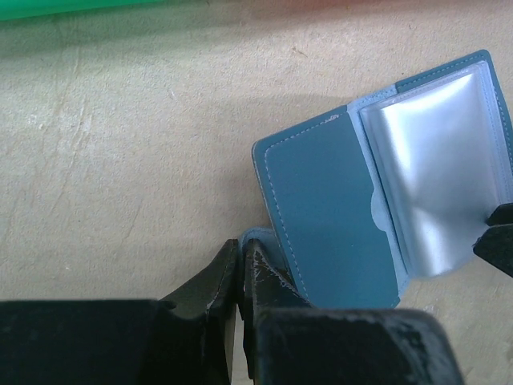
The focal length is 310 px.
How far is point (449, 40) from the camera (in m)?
0.163
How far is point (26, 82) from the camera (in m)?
0.126
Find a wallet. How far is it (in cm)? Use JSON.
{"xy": [381, 188], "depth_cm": 14.9}
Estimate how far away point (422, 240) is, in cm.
15.4
